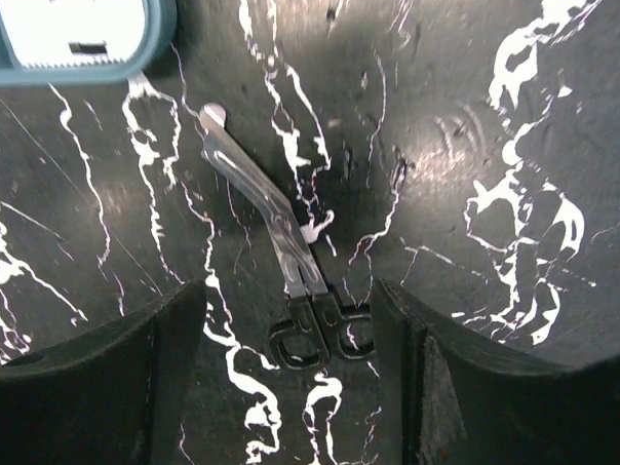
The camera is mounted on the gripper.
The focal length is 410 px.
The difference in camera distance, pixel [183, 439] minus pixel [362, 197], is three inches.
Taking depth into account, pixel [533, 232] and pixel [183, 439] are nine inches apart.
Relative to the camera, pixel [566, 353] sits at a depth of eight inches.
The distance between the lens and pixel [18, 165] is seven inches.
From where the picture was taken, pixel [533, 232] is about seven inches away.
